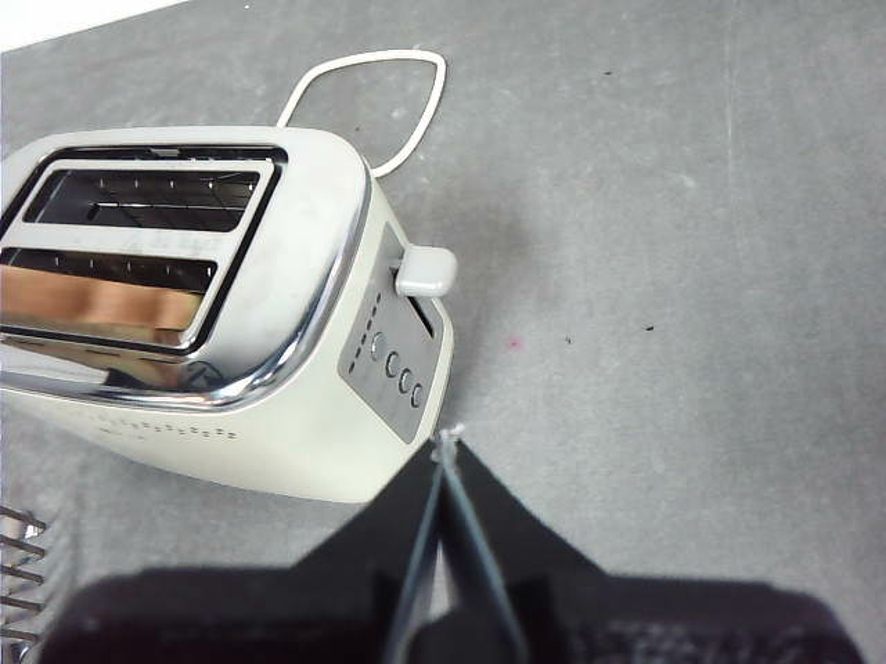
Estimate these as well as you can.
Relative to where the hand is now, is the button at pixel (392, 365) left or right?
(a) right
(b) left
(b)
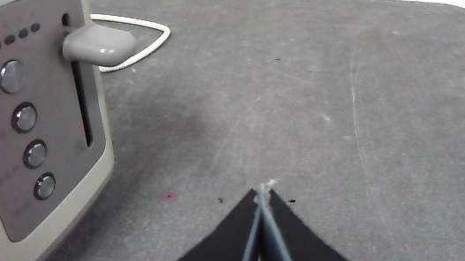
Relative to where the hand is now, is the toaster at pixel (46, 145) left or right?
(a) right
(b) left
(b)
